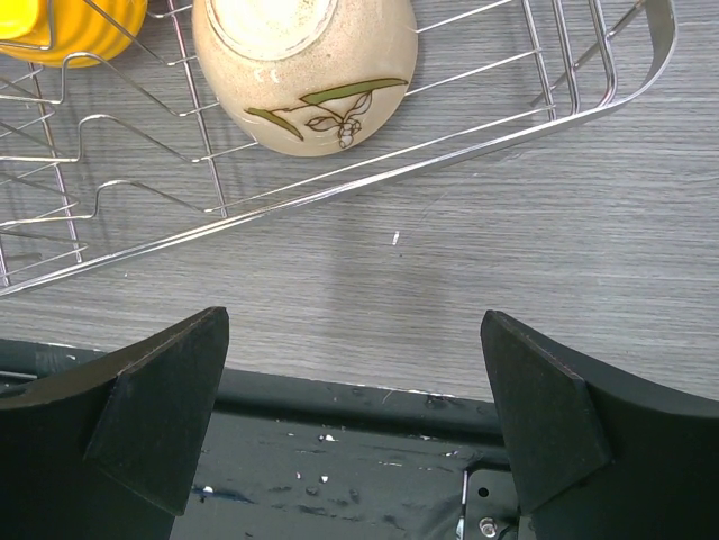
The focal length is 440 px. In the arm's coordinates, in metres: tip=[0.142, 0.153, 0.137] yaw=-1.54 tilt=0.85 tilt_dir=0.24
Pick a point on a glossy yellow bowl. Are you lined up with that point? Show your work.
Glossy yellow bowl: pixel (83, 30)
Where the gripper would land if lowered vertically: (402, 290)
Gap right in the picture ≈ -0.160 m
Gap up in the picture ≈ 0.137 m
Picture right, in the arm's axes = (cos(yaw), sin(yaw)) = (cos(-1.54), sin(-1.54)) = (0.031, -1.000)
Picture up, in the arm's axes = (-sin(yaw), cos(yaw)) = (1.000, 0.031)
Move = gap right × picture right + gap up × picture up = -0.160 × (0.031, -1.000) + 0.137 × (1.000, 0.031) = (0.132, 0.164) m
Target = tip + move = (0.142, 0.153) + (0.132, 0.164) = (0.274, 0.317) m
Length of the move = √(0.132² + 0.164²) = 0.211 m
Lined up (within 0.02 m)? 0.211 ≥ 0.02, so no
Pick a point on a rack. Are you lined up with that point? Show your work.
Rack: pixel (124, 154)
Where the gripper would land if lowered vertically: (402, 290)
Gap right in the picture ≈ -0.194 m
Gap up in the picture ≈ 0.088 m
Picture right, in the arm's axes = (cos(yaw), sin(yaw)) = (cos(-1.54), sin(-1.54)) = (0.031, -1.000)
Picture up, in the arm's axes = (-sin(yaw), cos(yaw)) = (1.000, 0.031)
Move = gap right × picture right + gap up × picture up = -0.194 × (0.031, -1.000) + 0.088 × (1.000, 0.031) = (0.082, 0.197) m
Target = tip + move = (0.142, 0.153) + (0.082, 0.197) = (0.224, 0.350) m
Length of the move = √(0.082² + 0.197²) = 0.213 m
Lined up (within 0.02 m)? 0.213 ≥ 0.02, so no
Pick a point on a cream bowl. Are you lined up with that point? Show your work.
Cream bowl: pixel (310, 75)
Where the gripper would land if lowered vertically: (402, 290)
Gap right in the picture ≈ -0.029 m
Gap up in the picture ≈ 0.098 m
Picture right, in the arm's axes = (cos(yaw), sin(yaw)) = (cos(-1.54), sin(-1.54)) = (0.031, -1.000)
Picture up, in the arm's axes = (-sin(yaw), cos(yaw)) = (1.000, 0.031)
Move = gap right × picture right + gap up × picture up = -0.029 × (0.031, -1.000) + 0.098 × (1.000, 0.031) = (0.097, 0.032) m
Target = tip + move = (0.142, 0.153) + (0.097, 0.032) = (0.239, 0.185) m
Length of the move = √(0.097² + 0.032²) = 0.102 m
Lined up (within 0.02 m)? 0.102 ≥ 0.02, so no
